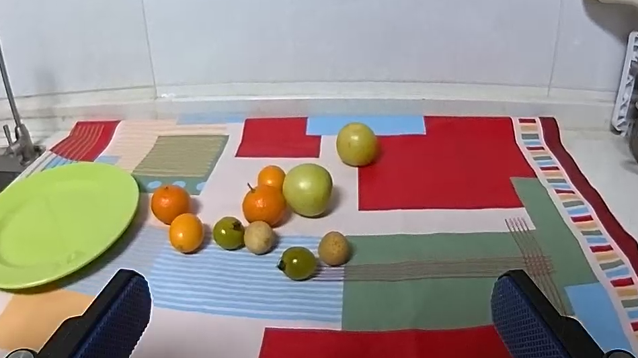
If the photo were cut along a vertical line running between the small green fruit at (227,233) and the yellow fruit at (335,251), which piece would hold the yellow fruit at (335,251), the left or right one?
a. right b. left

a

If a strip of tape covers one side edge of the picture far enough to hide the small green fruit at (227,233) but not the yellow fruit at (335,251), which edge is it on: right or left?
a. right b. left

b

